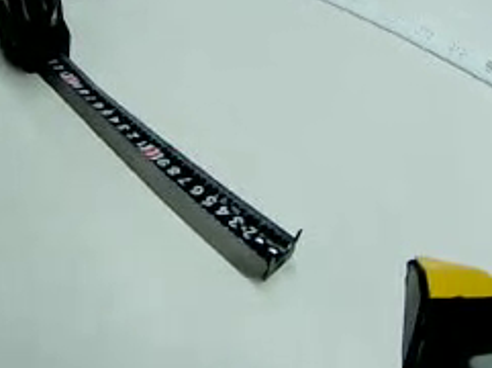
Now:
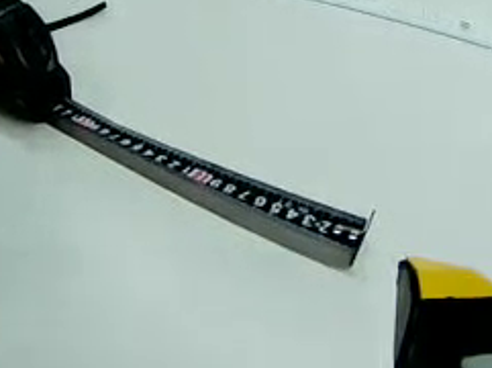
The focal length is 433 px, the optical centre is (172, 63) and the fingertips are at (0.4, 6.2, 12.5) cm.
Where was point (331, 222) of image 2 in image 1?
[257, 230]
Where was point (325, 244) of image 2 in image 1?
[245, 250]
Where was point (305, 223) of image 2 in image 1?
[231, 224]
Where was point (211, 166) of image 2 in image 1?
[165, 145]
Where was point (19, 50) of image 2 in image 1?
[24, 1]
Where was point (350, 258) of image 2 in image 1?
[263, 272]
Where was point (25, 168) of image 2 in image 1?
[8, 112]
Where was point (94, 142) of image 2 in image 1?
[73, 100]
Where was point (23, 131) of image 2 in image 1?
[16, 77]
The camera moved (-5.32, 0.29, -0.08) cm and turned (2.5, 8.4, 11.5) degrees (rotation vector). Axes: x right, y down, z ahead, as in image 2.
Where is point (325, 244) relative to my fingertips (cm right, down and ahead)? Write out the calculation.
In image 1: (245, 250)
Lens distortion: too large to triangulate
Depth ≈ 20.1 cm
Right of the camera ≈ 7.9 cm
Down from the camera ≈ 9.4 cm
Offset = (right, down, depth) - fingertips = (7.9, 9.4, 20.1) - (0.4, 6.2, 12.5) = (7.5, 3.2, 7.6) cm
Between the fingers? no
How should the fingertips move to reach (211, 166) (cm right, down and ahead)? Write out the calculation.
In image 1: (165, 145)
Lens distortion: small
Without the rotation = (165, 145) rotated by (-2.5, -8.4, -11.5) degrees = (120, 172)
Shift in x = 120 - 211 = -91 px
Pixels from centre = 120 - 172 = -52 px
Depth = (focal length × move right - pixels from centre × move ahead) / shift = (433 × (-5.32) - (-52) × (-0.08)) / (-91) = (-2303.56 - 4.16) / (-91) = -2307.72 / (-91) = 25.4 cm
Right of the camera ≈ 2.3 cm
Down from the camera ≈ 6.2 cm
Offset = (right, down, depth) - fingertips = (2.3, 6.2, 25.4) - (0.4, 6.2, 12.5) = (1.9, 0.0, 12.9) cm
Between the fingers? no
